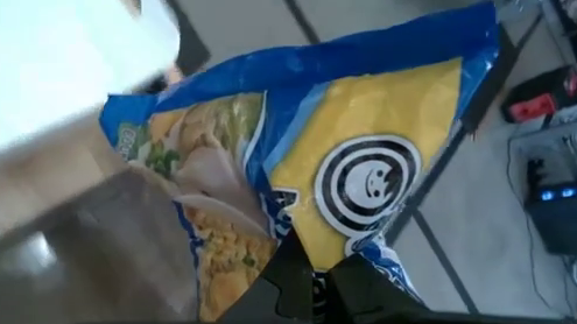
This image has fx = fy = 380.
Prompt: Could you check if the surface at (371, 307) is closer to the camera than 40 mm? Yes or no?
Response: no

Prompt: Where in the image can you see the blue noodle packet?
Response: (296, 191)

